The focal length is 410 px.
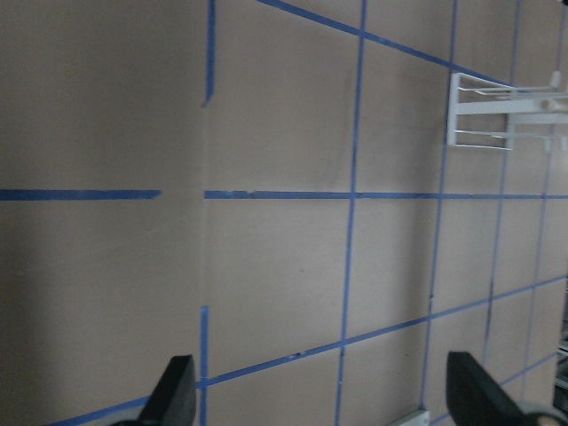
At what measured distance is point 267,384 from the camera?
0.556 metres

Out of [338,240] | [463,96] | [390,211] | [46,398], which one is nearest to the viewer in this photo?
[46,398]

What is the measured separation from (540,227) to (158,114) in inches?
31.99

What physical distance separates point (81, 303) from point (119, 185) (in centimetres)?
12.6

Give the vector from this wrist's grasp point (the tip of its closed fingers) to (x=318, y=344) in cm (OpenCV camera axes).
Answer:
(3.2, 13.3, 43.3)

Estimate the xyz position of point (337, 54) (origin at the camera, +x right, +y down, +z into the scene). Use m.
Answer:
(0.066, -0.209, 0.544)

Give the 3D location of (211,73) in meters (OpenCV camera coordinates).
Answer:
(-0.085, -0.156, 0.459)

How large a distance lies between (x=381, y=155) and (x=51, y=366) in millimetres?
487

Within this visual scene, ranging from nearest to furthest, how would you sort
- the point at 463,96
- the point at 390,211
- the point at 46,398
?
the point at 46,398
the point at 390,211
the point at 463,96

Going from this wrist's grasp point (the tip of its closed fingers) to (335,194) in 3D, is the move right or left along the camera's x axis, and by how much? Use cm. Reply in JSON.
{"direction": "right", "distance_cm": 5.5}

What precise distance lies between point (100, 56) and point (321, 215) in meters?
0.323

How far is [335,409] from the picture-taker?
0.628 m

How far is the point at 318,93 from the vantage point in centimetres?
53.6

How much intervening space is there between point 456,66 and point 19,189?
0.635 m

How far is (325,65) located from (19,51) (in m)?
0.339

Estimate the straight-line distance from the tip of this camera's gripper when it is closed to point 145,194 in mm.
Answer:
331

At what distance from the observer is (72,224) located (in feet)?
1.333

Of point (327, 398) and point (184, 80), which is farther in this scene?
point (327, 398)

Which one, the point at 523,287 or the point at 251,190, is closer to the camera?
the point at 251,190

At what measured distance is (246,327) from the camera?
1.728 feet

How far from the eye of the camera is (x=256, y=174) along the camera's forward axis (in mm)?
505

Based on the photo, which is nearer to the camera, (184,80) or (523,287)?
(184,80)

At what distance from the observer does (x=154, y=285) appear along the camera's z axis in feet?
1.500

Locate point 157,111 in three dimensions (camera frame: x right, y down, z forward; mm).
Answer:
(-138, -107, 434)

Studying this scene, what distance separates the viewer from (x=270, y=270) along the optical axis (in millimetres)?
534

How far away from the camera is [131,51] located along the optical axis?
16.27 inches

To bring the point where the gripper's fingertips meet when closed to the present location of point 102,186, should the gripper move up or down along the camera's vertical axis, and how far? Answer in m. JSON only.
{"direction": "up", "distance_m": 0.084}
